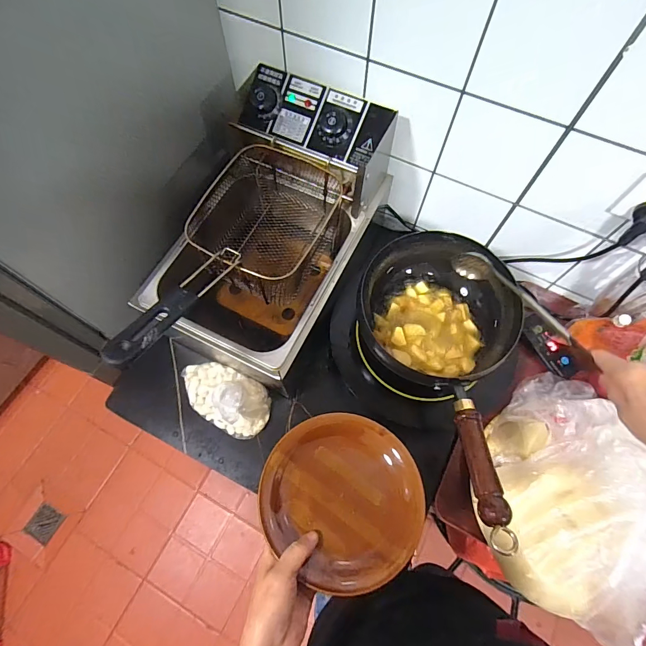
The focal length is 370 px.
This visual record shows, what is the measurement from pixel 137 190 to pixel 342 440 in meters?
0.545

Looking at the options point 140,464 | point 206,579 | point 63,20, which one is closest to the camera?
point 63,20

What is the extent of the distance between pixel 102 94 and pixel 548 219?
2.513ft

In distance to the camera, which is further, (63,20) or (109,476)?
(109,476)

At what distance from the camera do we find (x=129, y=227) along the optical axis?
649 mm

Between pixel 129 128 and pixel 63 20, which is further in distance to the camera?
pixel 129 128

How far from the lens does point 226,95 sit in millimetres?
684

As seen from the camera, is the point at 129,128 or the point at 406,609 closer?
the point at 406,609

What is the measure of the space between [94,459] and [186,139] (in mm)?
1258

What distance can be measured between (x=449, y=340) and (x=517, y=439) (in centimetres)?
18.7

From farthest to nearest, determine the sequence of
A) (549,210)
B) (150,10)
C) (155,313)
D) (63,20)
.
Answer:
1. (549,210)
2. (150,10)
3. (63,20)
4. (155,313)

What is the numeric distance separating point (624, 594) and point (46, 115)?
0.973 meters

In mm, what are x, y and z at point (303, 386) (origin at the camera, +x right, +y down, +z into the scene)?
(-39, 127, 740)

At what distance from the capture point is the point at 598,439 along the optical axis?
523mm

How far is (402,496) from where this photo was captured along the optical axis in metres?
0.437

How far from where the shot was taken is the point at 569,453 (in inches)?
21.22

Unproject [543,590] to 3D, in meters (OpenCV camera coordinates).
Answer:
(0.299, 0.364, 0.503)

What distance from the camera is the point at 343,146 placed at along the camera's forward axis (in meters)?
0.582

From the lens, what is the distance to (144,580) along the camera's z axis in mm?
1210

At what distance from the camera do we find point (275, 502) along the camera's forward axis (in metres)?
0.422

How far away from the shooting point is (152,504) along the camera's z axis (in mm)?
1369

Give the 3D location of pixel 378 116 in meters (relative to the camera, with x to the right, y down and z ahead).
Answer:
(0.084, -0.314, 0.562)

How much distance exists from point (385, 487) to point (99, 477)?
1.309 metres
